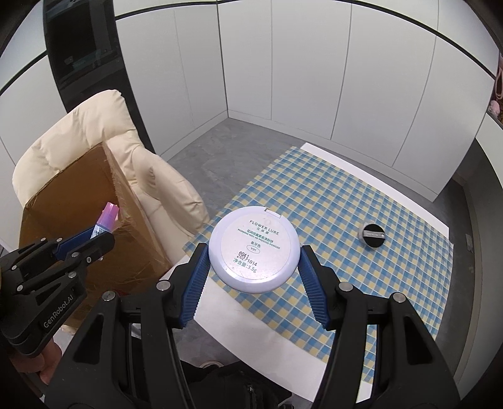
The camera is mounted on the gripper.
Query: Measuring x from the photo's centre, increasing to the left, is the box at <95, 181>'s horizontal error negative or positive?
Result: positive
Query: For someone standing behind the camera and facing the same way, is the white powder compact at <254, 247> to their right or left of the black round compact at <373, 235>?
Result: left
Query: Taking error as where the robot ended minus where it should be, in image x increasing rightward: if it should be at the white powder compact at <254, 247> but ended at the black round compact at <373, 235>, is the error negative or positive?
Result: positive
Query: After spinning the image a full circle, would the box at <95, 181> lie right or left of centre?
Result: left
